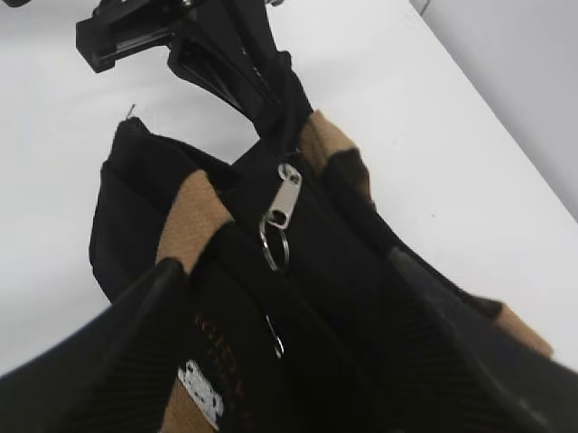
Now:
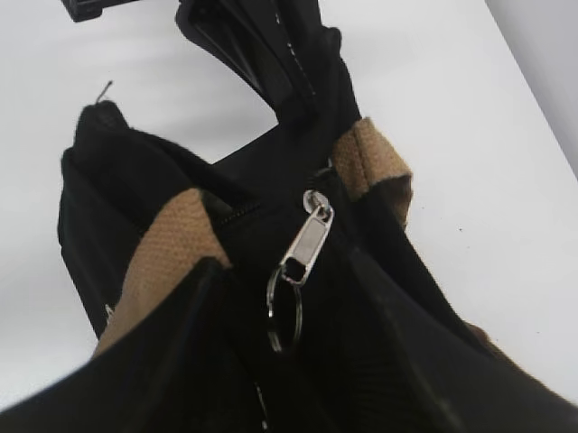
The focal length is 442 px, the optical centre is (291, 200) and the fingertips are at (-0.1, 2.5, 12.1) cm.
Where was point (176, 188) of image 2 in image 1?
[187, 171]
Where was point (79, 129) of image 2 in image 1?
[115, 140]
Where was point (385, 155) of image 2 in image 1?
[335, 135]
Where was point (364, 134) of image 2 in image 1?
[317, 122]
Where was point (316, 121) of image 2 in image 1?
[283, 123]
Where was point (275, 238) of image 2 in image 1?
[262, 198]
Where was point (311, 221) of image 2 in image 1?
[285, 184]
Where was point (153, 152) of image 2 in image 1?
[169, 148]
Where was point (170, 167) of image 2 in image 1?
[181, 158]
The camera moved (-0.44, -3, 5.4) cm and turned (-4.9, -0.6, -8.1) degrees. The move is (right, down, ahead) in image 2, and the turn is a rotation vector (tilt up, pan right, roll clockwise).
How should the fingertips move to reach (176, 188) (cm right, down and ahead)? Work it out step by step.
Same point in image 1: (187, 171)
Lens distortion: small
Corrected for the turn = (187, 171) rotated by (4.9, 0.6, 8.1) degrees = (199, 119)
Disparity in y = 119 − 188 = -69 px
Pixels from centre = 119 − 200 = -81 px
Depth = (focal length × move down − pixels from centre × move ahead) ÷ disparity = (442 × (-3) − (-81) × 5.4) ÷ (-69) = (-1326 − (-437.4)) ÷ (-69) = -888.6 ÷ (-69) = 12.9 cm
Right of the camera = (x − centre x) × depth ÷ focal length = (176 − 291) × 12.9 ÷ 442 = -3.4 cm
Down from the camera = (y − centre y) × depth ÷ focal length = (188 − 200) × 12.9 ÷ 442 = -0.4 cm
Offset = (right, down, depth) − fingertips = (-3.4, -0.4, 12.9) − (-0.1, 2.5, 12.1) = (-3.3, -2.9, 0.8) cm
If I closed now, would that point be between the fingertips? no
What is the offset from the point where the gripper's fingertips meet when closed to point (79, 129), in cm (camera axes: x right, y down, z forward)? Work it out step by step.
Same point in image 1: (115, 140)
Lens distortion: small
Corrected for the turn = (115, 140) rotated by (4.9, 0.6, 8.1) degrees = (130, 77)
Disparity in y = 77 − 129 = -52 px
Pixels from centre = 77 − 200 = -123 px
Depth = (focal length × move down − pixels from centre × move ahead) ÷ disparity = (442 × (-3) − (-123) × 5.4) ÷ (-52) = (-1326 − (-664.2)) ÷ (-52) = -661.8 ÷ (-52) = 12.7 cm
Right of the camera = (x − centre x) × depth ÷ focal length = (79 − 291) × 12.7 ÷ 442 = -6.1 cm
Down from the camera = (y − centre y) × depth ÷ focal length = (129 − 200) × 12.7 ÷ 442 = -2.0 cm
Offset = (right, down, depth) − fingertips = (-6.1, -2.0, 12.7) − (-0.1, 2.5, 12.1) = (-6.0, -4.5, 0.6) cm
If I closed now, would that point be between the fingertips? no
